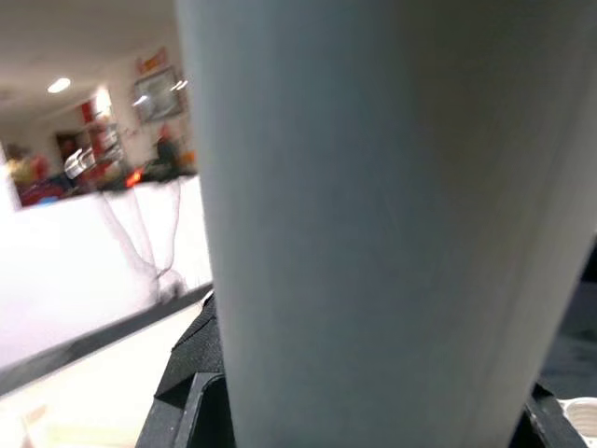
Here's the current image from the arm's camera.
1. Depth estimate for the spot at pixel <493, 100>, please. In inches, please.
From where the picture was taken, the spot at pixel <493, 100> is about 1.4 in away.
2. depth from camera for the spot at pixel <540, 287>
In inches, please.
The spot at pixel <540, 287> appears at a camera distance of 1.9 in.
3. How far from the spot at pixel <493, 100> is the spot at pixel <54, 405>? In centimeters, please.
As the crow flies, the spot at pixel <54, 405> to the spot at pixel <493, 100> is 50.0 cm.
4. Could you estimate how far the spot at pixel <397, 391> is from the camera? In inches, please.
Measured from the camera, the spot at pixel <397, 391> is 2.0 in away.
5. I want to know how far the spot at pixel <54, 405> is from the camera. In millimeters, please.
From where the picture was taken, the spot at pixel <54, 405> is about 399 mm away.
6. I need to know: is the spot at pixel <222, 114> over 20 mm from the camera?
Yep.
